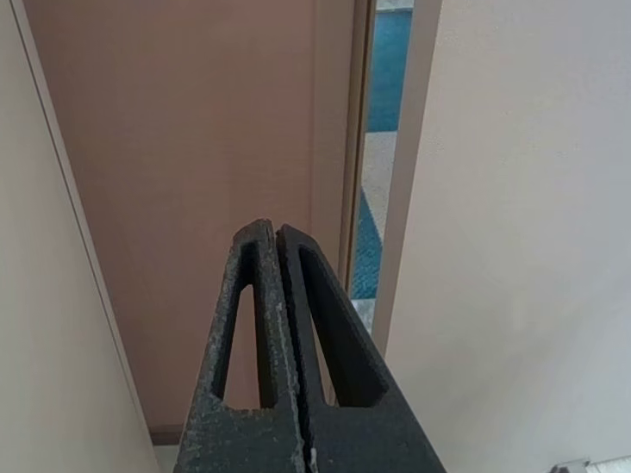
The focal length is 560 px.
Point (418, 148) has a depth from the camera of 59 centimeters.
Looking at point (402, 300) and point (460, 60), the one further back is point (402, 300).
The range from the camera to point (552, 11) is 53 centimeters.
Along the optical axis, point (545, 211) is offset behind point (484, 5) by 16 centimeters.
